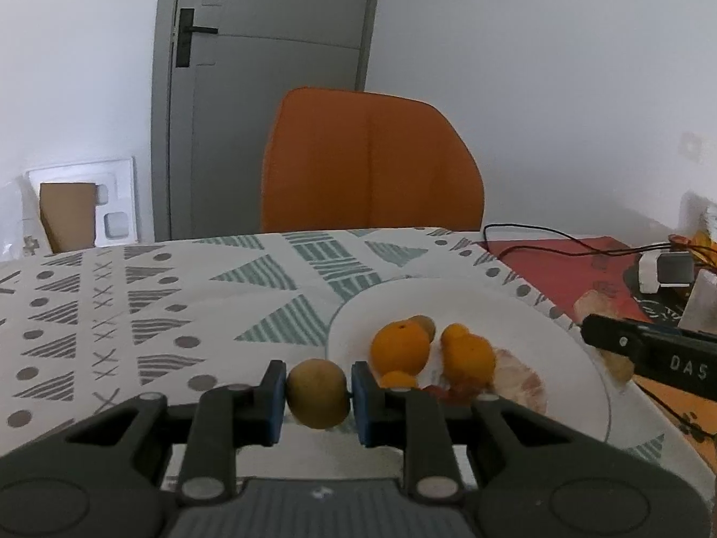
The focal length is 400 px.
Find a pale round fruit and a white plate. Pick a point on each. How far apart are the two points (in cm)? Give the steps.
Pale round fruit: pixel (317, 396), depth ~ 12.9 cm
White plate: pixel (573, 384), depth ~ 24.4 cm
Offset across the image ~ 19.0 cm
Depth offset = 24.4 - 12.9 = 11.5 cm
Straight-line distance = sqrt(offset across the image**2 + depth offset**2) = sqrt(19.0**2 + 11.5**2) = 22.2 cm
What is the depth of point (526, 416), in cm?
8.3
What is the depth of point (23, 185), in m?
1.16
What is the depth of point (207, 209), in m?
1.59
